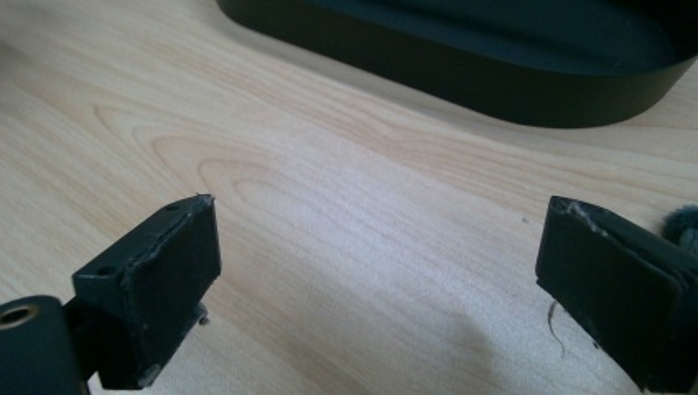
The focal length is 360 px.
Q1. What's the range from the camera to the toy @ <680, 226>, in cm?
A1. 12.4 cm.

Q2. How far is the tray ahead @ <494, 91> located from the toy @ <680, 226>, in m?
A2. 0.085 m.

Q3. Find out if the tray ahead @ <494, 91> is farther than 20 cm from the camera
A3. Nope.

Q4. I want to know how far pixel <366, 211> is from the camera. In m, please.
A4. 0.144 m.

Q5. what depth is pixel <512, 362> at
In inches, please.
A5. 4.4 in.

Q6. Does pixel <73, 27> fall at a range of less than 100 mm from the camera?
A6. Nope.

